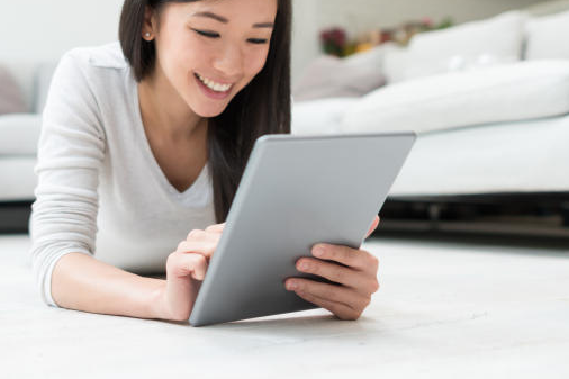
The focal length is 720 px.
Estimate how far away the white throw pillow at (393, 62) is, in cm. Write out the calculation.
Edges: (395, 45), (392, 83)
Real size ≈ 19.6 cm
Apparent size = √((395 - 392)² + (83 - 45)²) = 38 px
Distance from the camera = focal length × real size / apparent size = 720 × 19.6 / 38 = 371.4 cm
